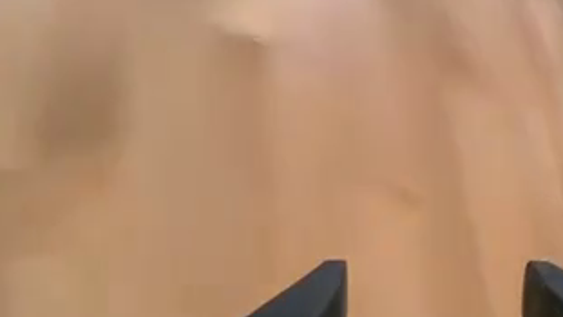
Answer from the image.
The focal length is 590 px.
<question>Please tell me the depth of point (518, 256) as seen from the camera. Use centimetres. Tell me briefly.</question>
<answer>Depth: 41.1 centimeters.</answer>
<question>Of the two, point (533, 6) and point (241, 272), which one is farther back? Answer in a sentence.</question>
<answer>Point (533, 6) is the more distant one.</answer>
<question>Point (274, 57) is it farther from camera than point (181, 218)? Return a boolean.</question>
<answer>true</answer>
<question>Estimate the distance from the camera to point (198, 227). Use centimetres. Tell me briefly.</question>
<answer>Maybe 35.7 centimeters.</answer>
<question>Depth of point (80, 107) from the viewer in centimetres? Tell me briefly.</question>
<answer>Somewhere near 37.6 centimeters.</answer>
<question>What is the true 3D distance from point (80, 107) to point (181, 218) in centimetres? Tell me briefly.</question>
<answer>Around 9.2 centimeters, point to point.</answer>
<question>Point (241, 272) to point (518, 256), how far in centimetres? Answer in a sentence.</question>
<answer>I get 20.7 centimeters.</answer>
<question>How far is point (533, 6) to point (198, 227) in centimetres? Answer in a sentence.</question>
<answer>I get 42.3 centimeters.</answer>
